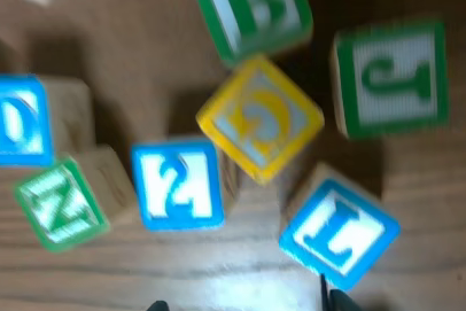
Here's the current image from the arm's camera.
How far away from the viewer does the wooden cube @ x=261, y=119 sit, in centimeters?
11.9
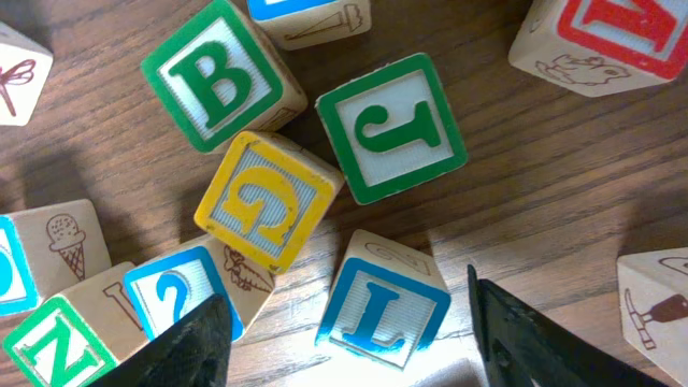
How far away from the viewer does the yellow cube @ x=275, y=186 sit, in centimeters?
9.2
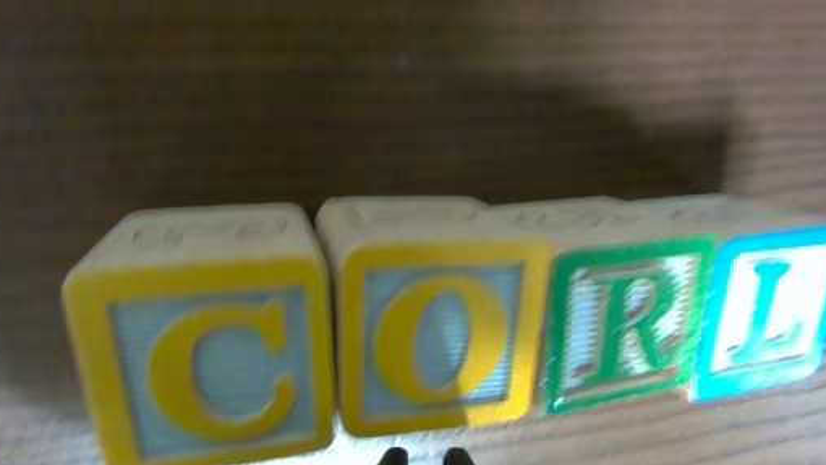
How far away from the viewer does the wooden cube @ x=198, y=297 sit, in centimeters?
6.2
